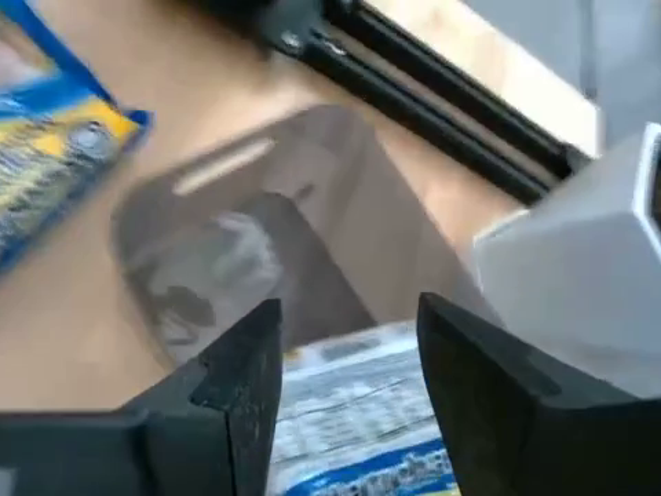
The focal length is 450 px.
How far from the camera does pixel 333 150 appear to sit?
319 millimetres

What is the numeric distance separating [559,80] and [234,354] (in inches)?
21.21

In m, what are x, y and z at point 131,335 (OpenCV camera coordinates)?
(-0.100, 0.044, 0.217)

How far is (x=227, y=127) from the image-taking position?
28.2 cm

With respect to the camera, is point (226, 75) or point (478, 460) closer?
point (478, 460)

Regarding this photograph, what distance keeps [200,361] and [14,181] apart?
17.3 centimetres

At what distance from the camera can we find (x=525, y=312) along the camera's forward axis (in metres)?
0.297

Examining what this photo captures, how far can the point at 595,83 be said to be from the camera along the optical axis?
223.4 centimetres

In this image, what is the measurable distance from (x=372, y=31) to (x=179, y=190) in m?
0.208

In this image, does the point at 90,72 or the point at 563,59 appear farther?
the point at 563,59

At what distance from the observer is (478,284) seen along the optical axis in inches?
12.95

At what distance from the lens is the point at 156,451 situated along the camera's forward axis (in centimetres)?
3.8

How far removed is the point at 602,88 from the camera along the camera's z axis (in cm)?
224.3

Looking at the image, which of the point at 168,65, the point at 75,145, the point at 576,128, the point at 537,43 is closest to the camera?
the point at 75,145

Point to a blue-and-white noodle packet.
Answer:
[360,407]

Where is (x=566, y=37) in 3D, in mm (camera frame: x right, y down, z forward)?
(1134, -1014, 2239)

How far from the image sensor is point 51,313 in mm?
202

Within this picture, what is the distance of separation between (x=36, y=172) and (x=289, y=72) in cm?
19.1
